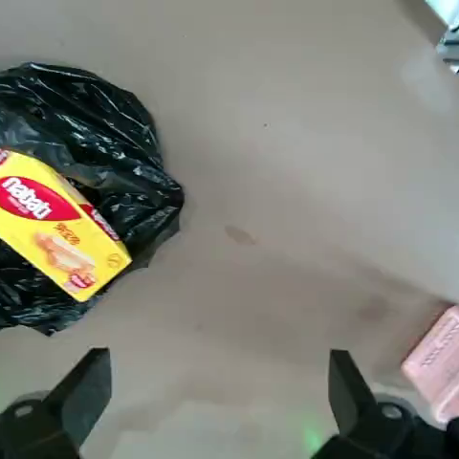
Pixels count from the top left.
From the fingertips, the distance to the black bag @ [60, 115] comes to 421 mm.
